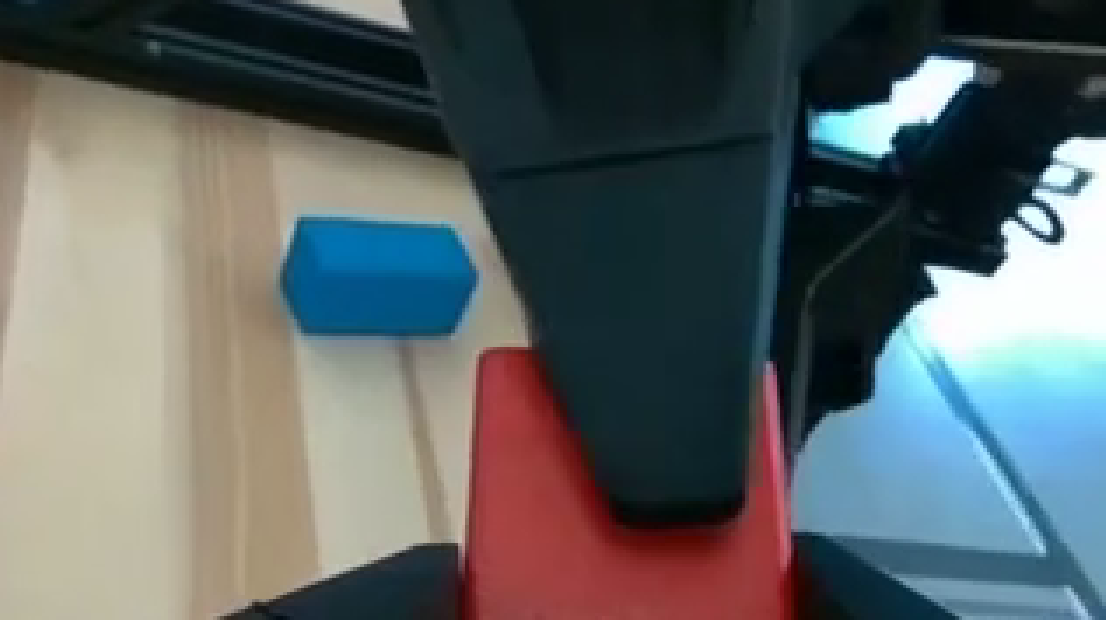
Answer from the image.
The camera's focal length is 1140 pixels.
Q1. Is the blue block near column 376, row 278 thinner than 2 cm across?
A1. no

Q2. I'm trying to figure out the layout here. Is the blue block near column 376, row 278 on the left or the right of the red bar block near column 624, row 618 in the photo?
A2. left

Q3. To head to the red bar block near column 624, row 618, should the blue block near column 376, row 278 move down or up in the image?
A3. down

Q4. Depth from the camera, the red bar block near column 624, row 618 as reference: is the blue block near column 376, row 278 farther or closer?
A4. farther

